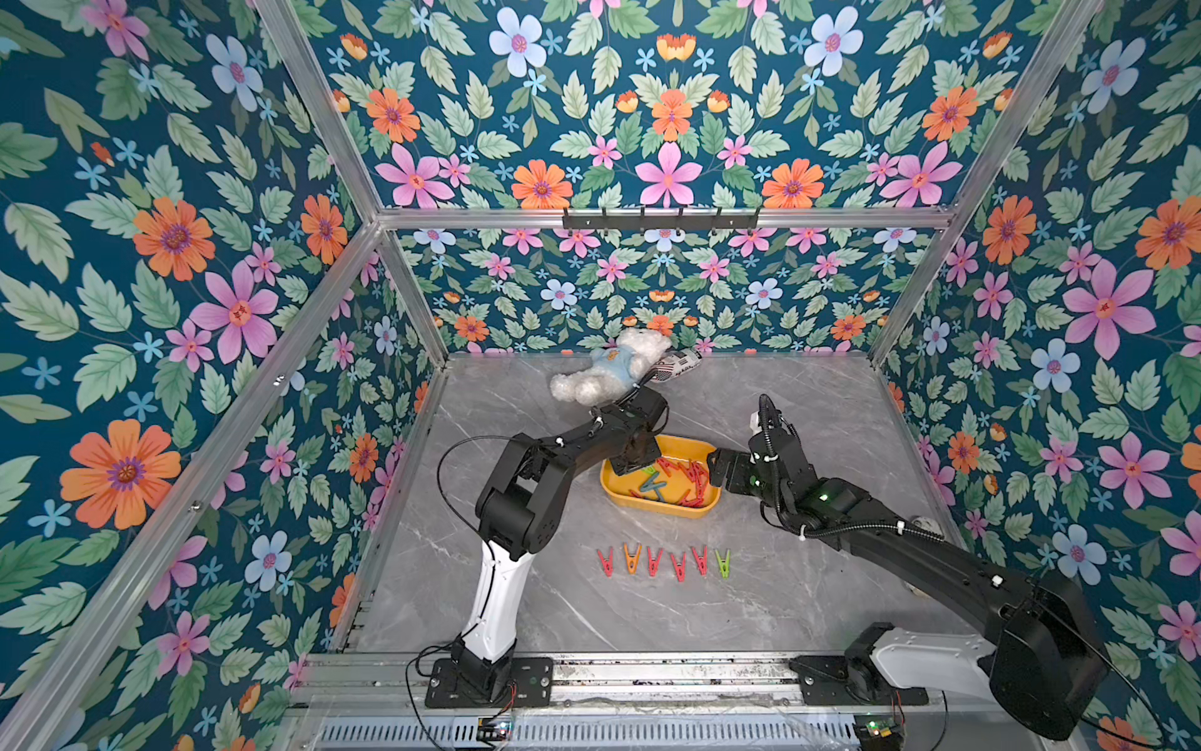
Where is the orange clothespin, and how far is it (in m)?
(632, 561), 0.873 m
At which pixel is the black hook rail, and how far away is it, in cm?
(604, 223), 93.9 cm
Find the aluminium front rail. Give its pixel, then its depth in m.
(349, 683), 0.765 m
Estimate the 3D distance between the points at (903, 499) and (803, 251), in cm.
57.9
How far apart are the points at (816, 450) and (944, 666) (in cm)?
55.4
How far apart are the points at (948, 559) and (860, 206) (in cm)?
74.0
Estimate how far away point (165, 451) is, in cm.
55.2
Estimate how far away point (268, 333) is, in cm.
70.9
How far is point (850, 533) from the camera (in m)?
0.550
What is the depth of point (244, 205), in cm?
66.2
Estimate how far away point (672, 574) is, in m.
0.866
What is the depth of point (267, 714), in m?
0.699
